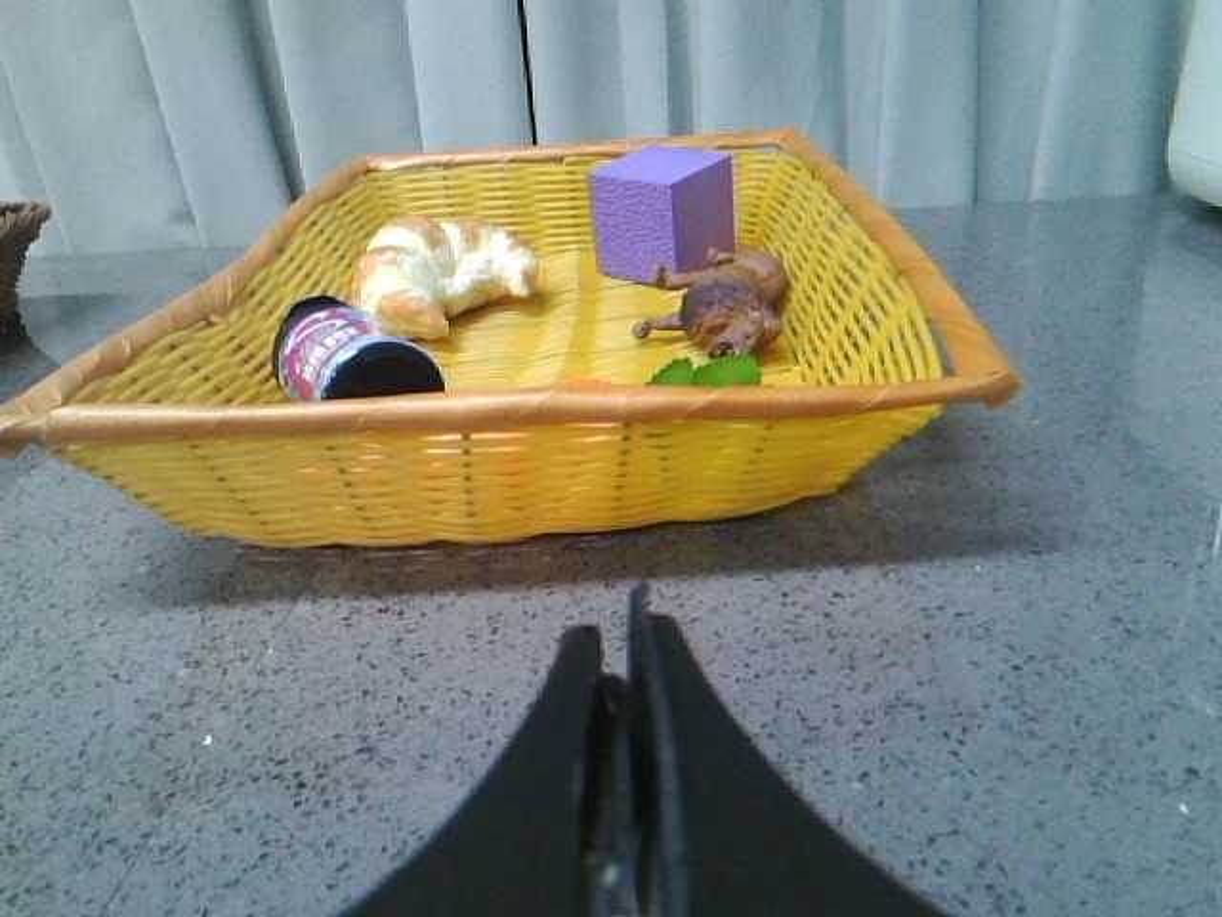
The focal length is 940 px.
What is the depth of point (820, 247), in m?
0.45
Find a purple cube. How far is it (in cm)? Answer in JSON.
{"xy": [663, 199], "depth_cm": 49.9}
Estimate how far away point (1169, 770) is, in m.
0.21
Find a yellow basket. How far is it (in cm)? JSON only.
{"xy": [548, 438], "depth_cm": 26.0}
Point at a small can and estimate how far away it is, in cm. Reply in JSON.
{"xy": [333, 352], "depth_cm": 34.6}
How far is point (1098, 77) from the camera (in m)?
0.68
